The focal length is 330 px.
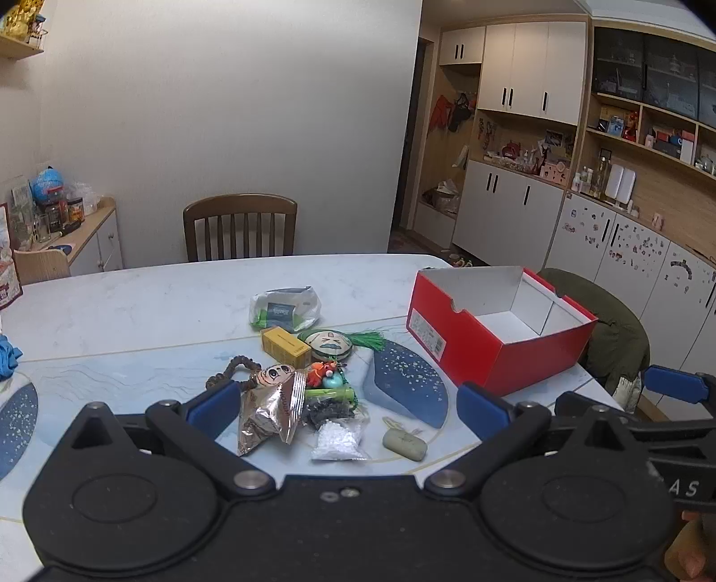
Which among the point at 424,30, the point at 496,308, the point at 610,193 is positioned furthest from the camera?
the point at 424,30

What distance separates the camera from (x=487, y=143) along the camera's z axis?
2.530m

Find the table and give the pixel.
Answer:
(134, 309)

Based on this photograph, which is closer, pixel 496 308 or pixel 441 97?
pixel 496 308

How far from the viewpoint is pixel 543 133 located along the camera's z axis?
2124 millimetres

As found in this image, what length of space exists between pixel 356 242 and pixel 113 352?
4.363 feet

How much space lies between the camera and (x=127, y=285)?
0.589m

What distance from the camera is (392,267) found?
0.809m

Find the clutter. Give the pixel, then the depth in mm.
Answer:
(300,381), 363 mm

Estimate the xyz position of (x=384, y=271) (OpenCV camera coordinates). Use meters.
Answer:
(0.078, -0.082, 0.782)

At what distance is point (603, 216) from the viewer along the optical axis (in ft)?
5.163

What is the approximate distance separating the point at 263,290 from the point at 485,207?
2368 millimetres

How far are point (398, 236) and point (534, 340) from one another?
3.079m

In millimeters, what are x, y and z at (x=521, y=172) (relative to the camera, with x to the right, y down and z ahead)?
(1287, -1010, 2149)

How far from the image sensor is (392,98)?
1.309 metres

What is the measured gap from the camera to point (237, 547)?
4.1 cm

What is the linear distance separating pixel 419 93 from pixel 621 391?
3.229m

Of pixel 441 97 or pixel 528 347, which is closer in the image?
pixel 528 347

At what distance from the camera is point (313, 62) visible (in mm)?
1099
